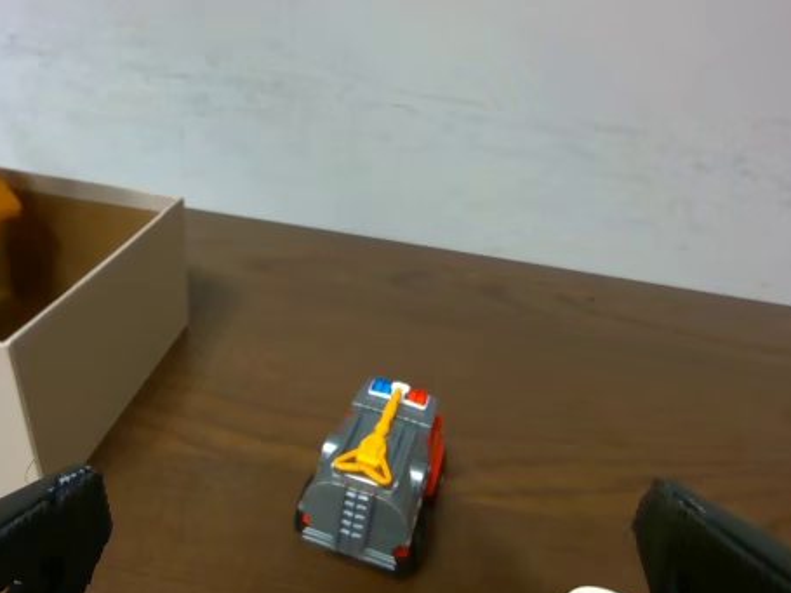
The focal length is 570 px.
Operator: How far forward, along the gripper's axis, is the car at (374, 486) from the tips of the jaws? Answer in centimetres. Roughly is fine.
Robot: Around 11 centimetres
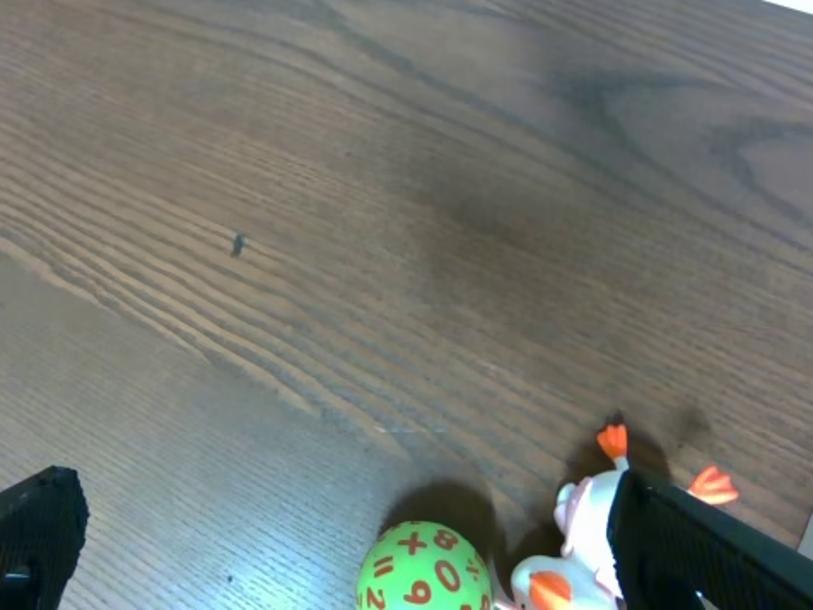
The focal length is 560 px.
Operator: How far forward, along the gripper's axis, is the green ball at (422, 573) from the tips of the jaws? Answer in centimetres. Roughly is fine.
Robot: Around 10 centimetres
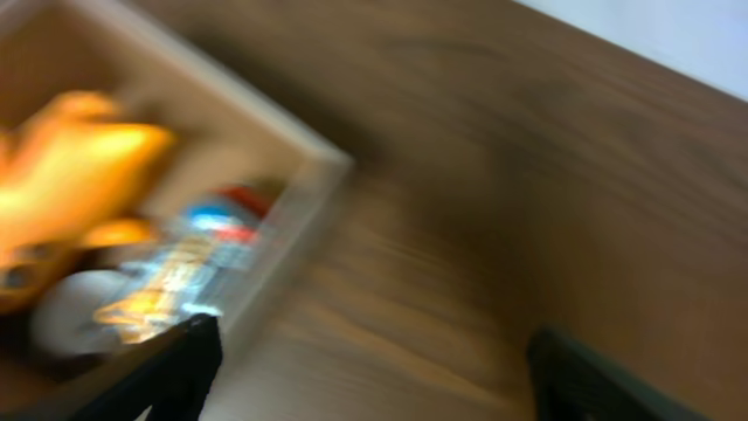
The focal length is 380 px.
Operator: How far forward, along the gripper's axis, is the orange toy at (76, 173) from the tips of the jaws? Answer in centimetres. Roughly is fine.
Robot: Around 13 centimetres
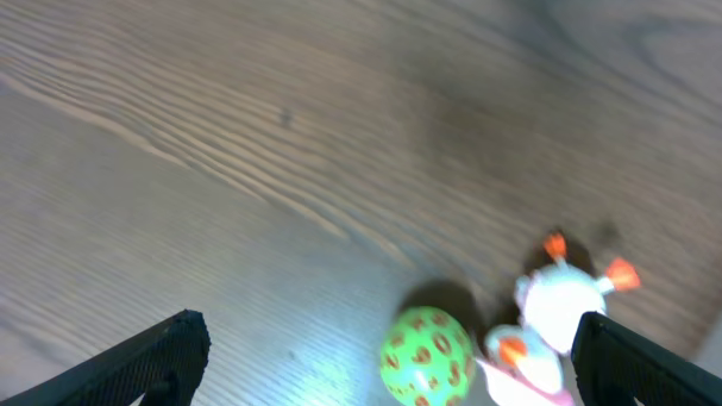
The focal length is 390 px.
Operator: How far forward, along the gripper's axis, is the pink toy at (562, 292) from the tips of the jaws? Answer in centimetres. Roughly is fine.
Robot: Around 13 centimetres
